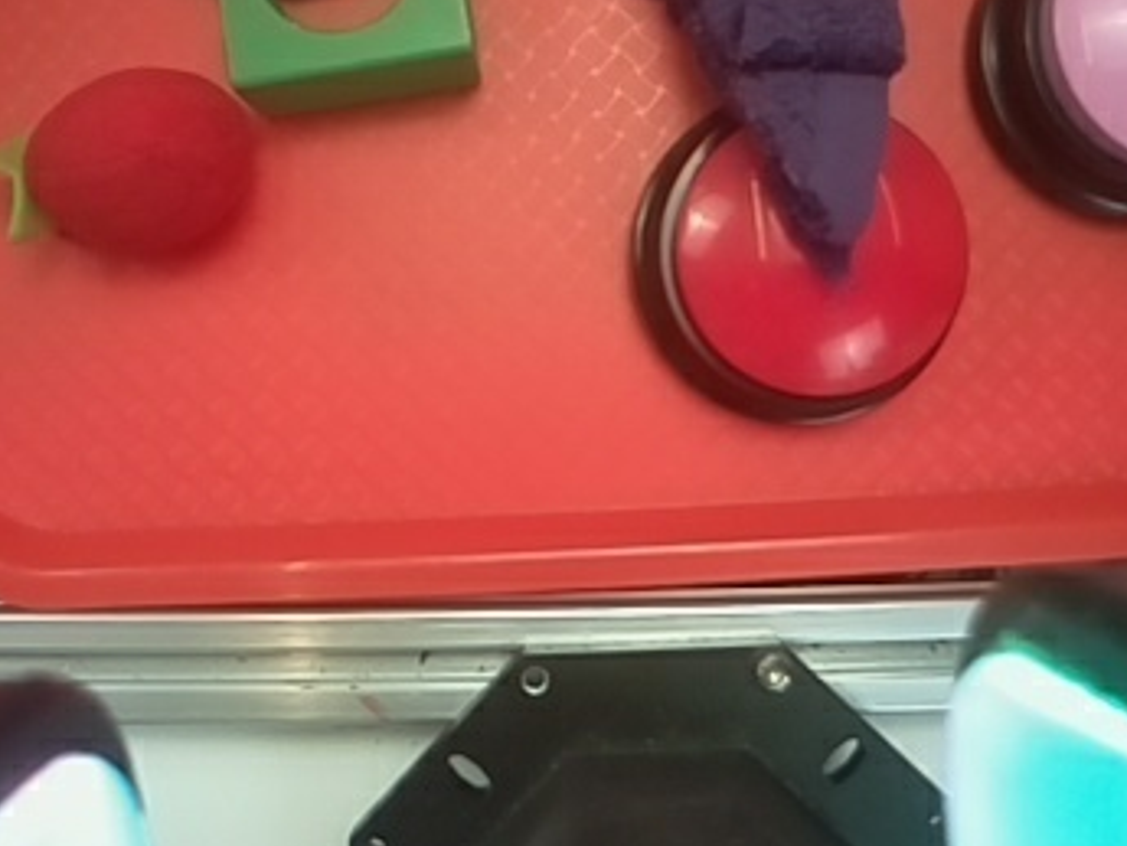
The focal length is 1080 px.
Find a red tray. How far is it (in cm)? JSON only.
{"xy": [419, 449], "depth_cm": 28.2}
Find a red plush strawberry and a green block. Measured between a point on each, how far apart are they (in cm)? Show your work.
Red plush strawberry: at (145, 161), depth ≈ 24.8 cm
Green block: at (357, 47), depth ≈ 25.7 cm
Difference in the image plane ≈ 5.6 cm
Depth difference = 25.7 - 24.8 = 0.9 cm
Straight-line distance = √(difference in the image plane² + depth difference²) = √(5.6² + 0.9²) = 5.7 cm
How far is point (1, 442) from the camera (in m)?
0.279
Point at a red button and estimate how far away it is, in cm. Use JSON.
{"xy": [801, 269], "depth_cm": 25.5}
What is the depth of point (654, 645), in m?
0.273
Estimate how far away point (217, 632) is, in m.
0.277
